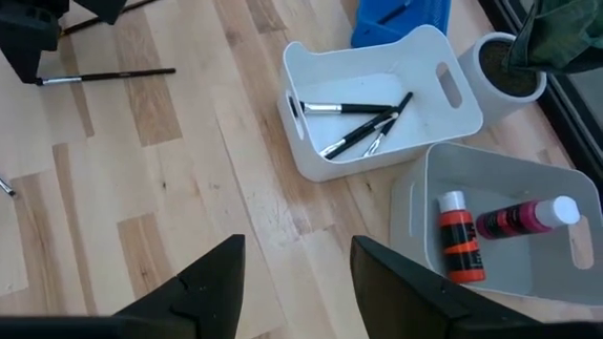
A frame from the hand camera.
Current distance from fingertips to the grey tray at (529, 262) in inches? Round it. It's 17 inches.
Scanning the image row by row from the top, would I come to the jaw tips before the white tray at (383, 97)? No.
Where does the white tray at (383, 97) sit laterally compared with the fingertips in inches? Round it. Probably 5 inches right.
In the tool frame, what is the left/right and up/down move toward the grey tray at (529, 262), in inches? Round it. The gripper should go 12 inches right and 7 inches down.
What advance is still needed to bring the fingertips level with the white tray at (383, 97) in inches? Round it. Approximately 14 inches.
